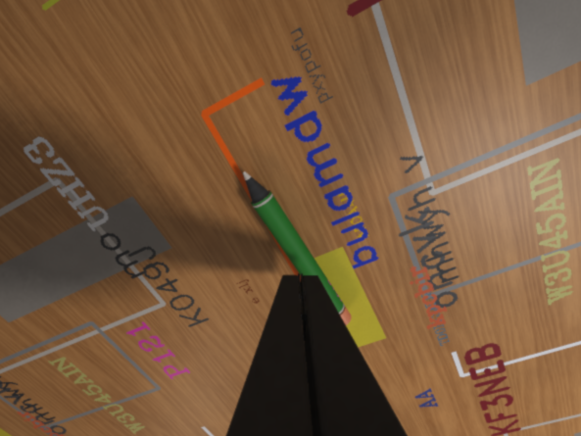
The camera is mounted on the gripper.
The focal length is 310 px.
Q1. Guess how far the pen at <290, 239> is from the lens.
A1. 13.7 cm

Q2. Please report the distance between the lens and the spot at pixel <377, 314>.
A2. 16.9 cm

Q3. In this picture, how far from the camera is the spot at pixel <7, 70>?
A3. 11.6 cm

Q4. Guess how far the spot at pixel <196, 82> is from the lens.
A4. 11.9 cm

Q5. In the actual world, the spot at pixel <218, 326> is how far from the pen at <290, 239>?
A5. 7.4 cm

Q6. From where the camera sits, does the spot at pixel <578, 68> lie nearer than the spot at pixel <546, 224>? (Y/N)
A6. Y

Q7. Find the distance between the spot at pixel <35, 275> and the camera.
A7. 15.8 cm

